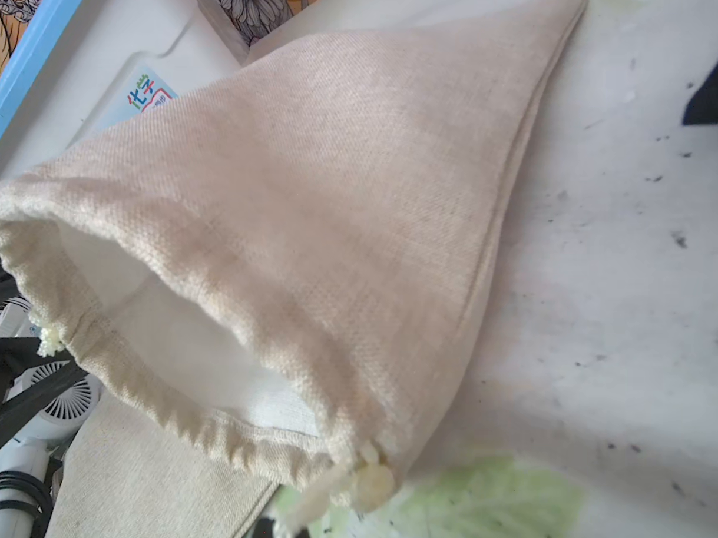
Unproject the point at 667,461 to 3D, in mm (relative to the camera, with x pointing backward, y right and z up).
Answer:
(-113, 74, -45)

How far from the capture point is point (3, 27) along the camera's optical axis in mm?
469

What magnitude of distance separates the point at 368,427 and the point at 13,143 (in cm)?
37.4

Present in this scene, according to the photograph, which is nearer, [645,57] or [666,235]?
[666,235]

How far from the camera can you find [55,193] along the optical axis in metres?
0.096

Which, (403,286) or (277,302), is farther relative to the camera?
(403,286)

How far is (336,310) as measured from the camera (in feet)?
0.351

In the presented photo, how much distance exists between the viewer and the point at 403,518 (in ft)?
0.440

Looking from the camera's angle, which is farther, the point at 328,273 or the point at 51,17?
the point at 51,17

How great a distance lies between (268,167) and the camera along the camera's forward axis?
5.39 inches

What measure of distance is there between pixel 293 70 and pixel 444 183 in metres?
0.085

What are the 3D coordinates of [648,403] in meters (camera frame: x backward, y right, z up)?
(-0.121, 0.074, -0.034)

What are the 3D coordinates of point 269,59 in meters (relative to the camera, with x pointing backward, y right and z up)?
(-0.185, -0.042, 0.089)

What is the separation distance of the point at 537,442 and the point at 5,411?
0.217 metres

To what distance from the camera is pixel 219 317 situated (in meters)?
0.091

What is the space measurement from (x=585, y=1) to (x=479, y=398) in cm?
17.7

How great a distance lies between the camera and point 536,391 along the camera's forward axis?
0.135 meters

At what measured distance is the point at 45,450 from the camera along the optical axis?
0.275 meters

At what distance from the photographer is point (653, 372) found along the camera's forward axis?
0.124m

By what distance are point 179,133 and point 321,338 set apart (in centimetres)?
8.5

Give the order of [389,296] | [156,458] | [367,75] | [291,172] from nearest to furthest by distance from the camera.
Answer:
1. [389,296]
2. [291,172]
3. [367,75]
4. [156,458]

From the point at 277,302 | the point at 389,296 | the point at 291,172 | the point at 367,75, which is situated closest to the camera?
the point at 277,302

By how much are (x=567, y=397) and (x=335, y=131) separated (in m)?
0.115
